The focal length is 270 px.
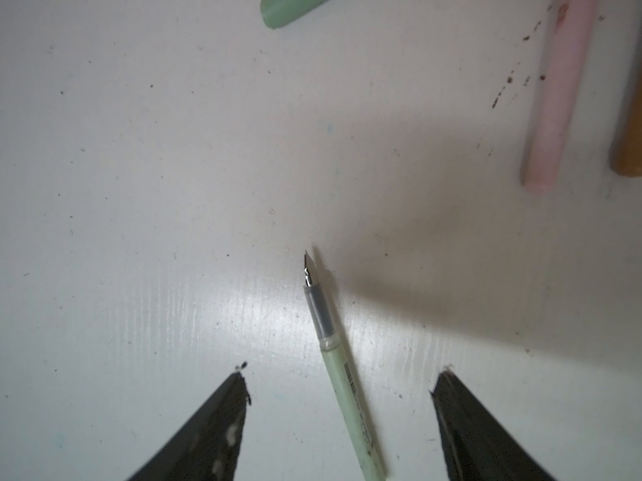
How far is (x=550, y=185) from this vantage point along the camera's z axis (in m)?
0.108

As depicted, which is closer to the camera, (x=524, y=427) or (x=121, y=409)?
(x=524, y=427)

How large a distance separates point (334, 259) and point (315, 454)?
0.351 feet

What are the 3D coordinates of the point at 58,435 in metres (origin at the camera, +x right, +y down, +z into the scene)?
(-0.179, 0.125, 0.205)

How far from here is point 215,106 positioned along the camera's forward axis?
0.142 metres

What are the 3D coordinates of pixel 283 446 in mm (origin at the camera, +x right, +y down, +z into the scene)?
(-21, 112, 162)

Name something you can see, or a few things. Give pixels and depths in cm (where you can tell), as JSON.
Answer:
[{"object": "green cap", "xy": [288, 9]}, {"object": "white table", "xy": [111, 166], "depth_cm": 16.3}, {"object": "green pen", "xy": [355, 414], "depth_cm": 14.3}, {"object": "pink pen", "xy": [552, 103], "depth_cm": 10.4}]

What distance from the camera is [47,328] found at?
0.194 m

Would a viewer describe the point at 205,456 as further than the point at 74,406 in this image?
No

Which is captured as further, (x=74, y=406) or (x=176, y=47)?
(x=74, y=406)

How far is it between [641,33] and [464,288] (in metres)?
0.116

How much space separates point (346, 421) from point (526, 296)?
10.8 cm

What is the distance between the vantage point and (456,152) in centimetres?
11.8

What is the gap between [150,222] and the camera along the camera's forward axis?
16.2cm

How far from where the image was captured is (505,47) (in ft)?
0.352

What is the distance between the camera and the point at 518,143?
4.36 inches

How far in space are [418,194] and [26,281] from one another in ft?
0.817

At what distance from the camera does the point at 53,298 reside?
0.189m
